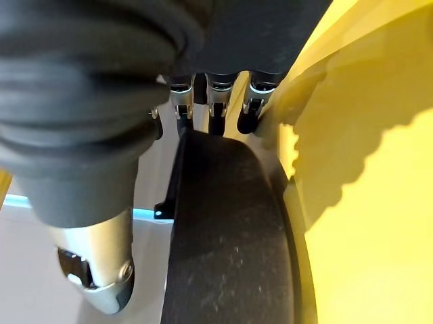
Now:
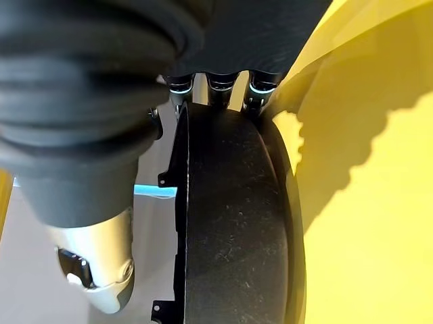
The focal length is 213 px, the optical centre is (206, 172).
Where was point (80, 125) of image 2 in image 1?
on the gripper
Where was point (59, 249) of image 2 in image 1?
on the gripper
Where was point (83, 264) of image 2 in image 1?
on the gripper
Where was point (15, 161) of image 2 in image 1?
on the gripper
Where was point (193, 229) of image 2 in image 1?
on the gripper
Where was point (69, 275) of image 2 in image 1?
on the gripper
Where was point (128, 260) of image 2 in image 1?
on the gripper
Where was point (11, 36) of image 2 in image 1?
on the gripper
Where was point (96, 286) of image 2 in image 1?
on the gripper
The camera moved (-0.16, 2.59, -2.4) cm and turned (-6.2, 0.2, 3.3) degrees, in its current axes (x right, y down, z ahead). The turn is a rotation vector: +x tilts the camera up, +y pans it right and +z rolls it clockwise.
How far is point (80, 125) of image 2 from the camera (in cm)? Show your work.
In image 1: it moves with the camera, so can't triangulate
Estimated depth: about 4.9 cm
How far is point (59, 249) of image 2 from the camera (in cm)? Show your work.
In image 1: it moves with the camera, so can't triangulate
Estimated depth: about 7.6 cm
